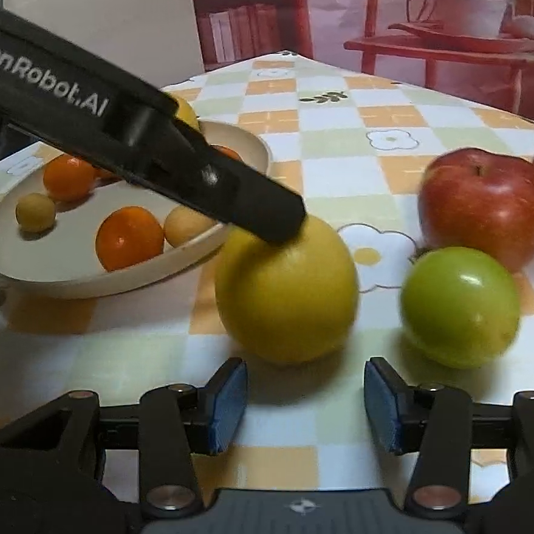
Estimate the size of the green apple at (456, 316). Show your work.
Real size ≈ 4.4 cm
Edge pixels: (436, 363), (484, 253)
Size in pixels = √((484 − 436)² + (363 − 253)²) = 120 px
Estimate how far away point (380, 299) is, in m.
0.205
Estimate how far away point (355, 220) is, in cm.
25.6
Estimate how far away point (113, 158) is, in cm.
8.8
